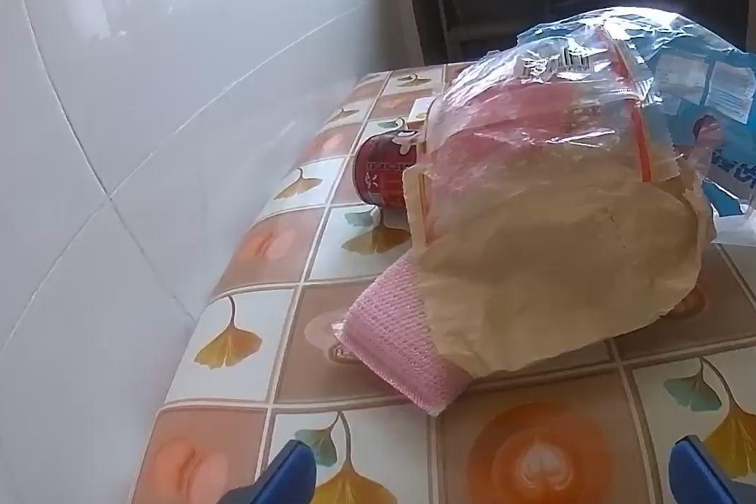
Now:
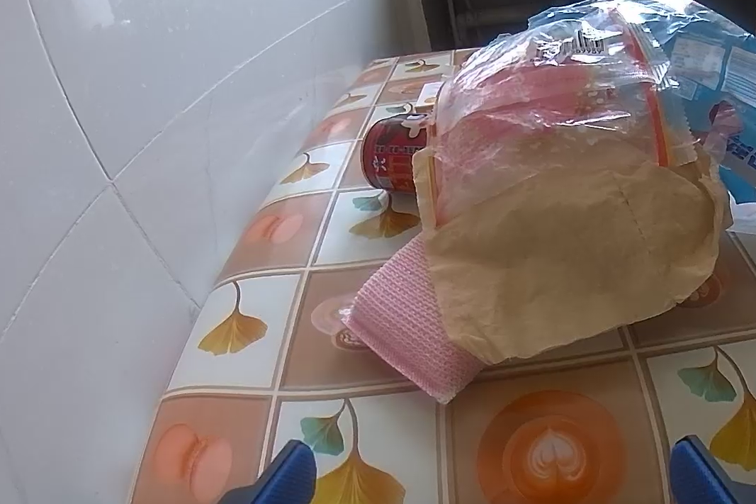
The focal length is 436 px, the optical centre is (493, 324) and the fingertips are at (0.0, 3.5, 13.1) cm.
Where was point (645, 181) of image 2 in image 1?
[629, 197]
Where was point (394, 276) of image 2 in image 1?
[385, 292]
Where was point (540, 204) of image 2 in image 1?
[527, 221]
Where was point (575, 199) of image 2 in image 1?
[561, 216]
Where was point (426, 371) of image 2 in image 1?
[417, 384]
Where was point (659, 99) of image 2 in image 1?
[643, 115]
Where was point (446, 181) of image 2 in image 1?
[435, 198]
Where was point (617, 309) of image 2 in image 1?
[602, 322]
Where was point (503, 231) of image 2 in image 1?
[490, 247]
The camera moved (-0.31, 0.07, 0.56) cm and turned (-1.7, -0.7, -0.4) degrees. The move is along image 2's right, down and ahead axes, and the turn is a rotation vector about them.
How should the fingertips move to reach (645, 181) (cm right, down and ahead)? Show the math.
Match in image 1: (629, 197)
Lens distortion: too large to triangulate
Depth by eye ≈ 18.3 cm
Right of the camera ≈ 7.0 cm
Down from the camera ≈ -6.5 cm
Offset = (right, down, depth) - fingertips = (7.0, -6.5, 18.3) - (0.0, 3.5, 13.1) = (7.0, -10.0, 5.2) cm
Between the fingers? no
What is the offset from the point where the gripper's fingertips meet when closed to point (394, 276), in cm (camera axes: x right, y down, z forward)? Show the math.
Match in image 1: (385, 292)
Lens distortion: small
Without the rotation = (385, 292) rotated by (1.7, 0.7, 0.4) degrees = (391, 278)
Parallax in x = 391 - 394 = -3 px, too small to triangulate
Depth by eye ≈ 23.2 cm
Right of the camera = (x - centre x) × depth / focal length = (394 - 493) × 23.2 / 436 = -5.3 cm
Down from the camera = (y - centre y) × depth / focal length = (276 - 324) × 23.2 / 436 = -2.6 cm
Offset = (right, down, depth) - fingertips = (-5.3, -2.6, 23.2) - (0.0, 3.5, 13.1) = (-5.3, -6.1, 10.1) cm
Between the fingers? no
